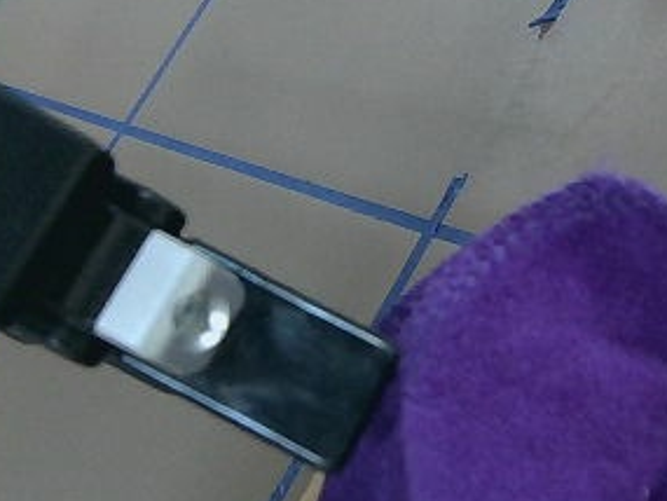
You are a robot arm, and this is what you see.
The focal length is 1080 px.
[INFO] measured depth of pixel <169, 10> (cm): 104.4
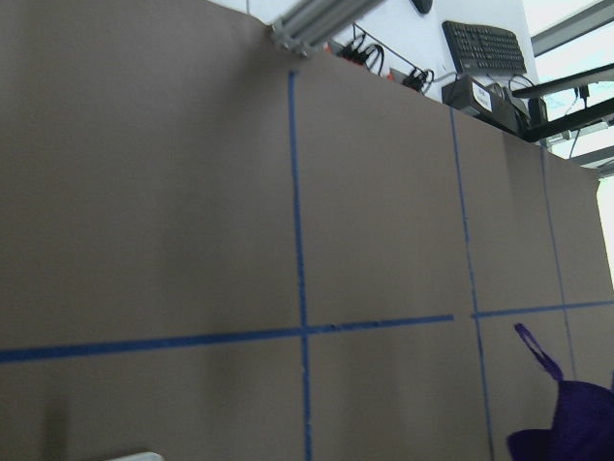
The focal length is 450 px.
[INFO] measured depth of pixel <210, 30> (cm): 52.3
